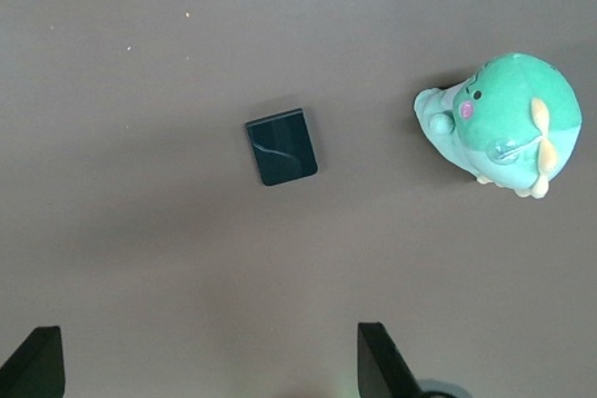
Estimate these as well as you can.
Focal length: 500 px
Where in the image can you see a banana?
I can't see the banana here.
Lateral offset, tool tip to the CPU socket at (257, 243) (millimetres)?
I can't find the CPU socket in this picture.
